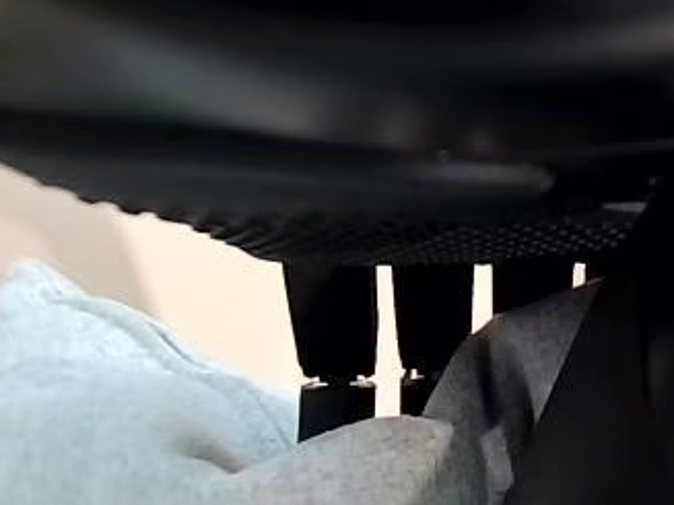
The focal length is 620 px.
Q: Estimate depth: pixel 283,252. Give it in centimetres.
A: The camera is 9.9 cm from pixel 283,252.
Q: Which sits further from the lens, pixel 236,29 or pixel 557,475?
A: Pixel 557,475 is more distant.
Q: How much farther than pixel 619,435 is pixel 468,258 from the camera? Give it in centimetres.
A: Estimated 2.6 cm.
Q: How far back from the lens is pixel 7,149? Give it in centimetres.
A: 7.7 cm.
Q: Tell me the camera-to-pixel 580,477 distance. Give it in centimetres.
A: About 7.6 cm from the camera.
